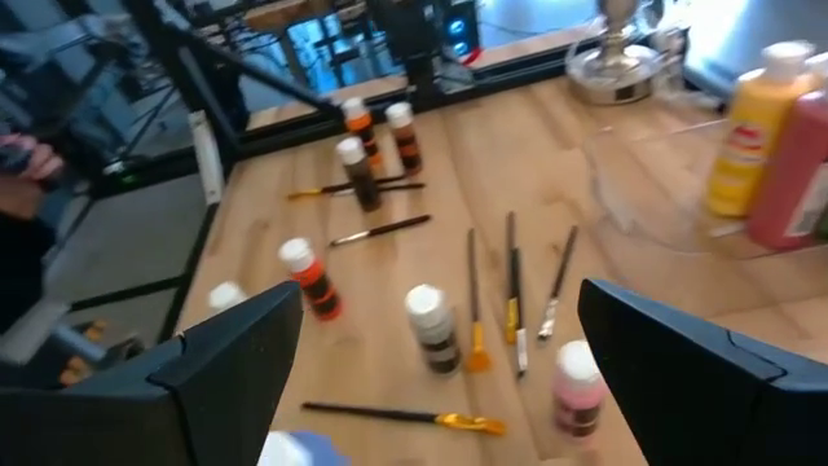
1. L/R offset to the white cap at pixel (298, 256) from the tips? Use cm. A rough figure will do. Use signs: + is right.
-12
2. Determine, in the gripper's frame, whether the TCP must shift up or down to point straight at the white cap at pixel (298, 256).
down
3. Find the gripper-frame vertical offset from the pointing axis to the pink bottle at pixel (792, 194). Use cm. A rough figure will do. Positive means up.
-4
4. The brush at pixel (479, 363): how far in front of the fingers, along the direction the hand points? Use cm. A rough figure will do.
21
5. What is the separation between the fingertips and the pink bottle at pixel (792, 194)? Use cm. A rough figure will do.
39
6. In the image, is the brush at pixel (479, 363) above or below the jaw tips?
below
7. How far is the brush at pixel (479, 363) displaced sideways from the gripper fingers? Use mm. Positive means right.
+50
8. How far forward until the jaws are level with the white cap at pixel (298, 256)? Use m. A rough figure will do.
0.26
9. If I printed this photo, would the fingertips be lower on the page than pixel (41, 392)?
no
